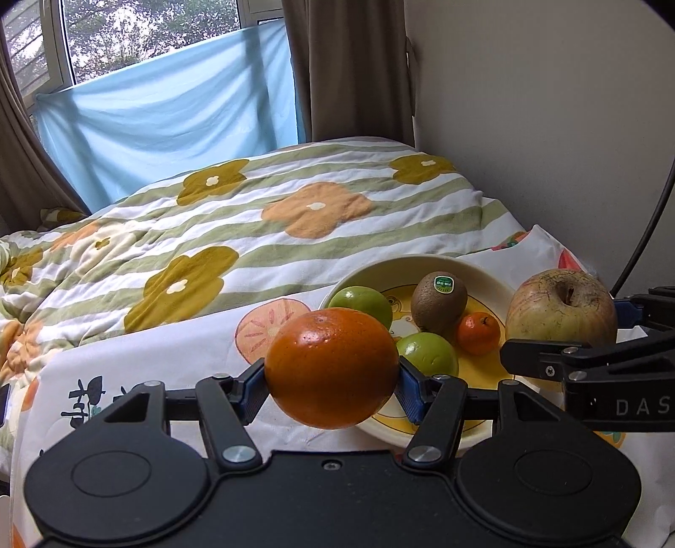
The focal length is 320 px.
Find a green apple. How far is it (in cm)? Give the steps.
Position in the image: (357, 297)
Opposite edges: (337, 293), (392, 313)
Size in the image = √((392 - 337)² + (313 - 293)²) = 59 px
Physical size ≈ 4.9 cm
Depth = focal length × physical size / size in the image = 320 × 4.9 / 59 = 26.6 cm
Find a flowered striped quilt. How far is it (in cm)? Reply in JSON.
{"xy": [230, 235], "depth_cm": 75.9}
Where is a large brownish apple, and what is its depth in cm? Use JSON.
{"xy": [559, 305], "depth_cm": 12.8}
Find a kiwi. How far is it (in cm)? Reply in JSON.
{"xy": [439, 297], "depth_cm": 26.0}
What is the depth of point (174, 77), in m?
1.033
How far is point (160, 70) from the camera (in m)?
0.981
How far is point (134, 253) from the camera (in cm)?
79.0
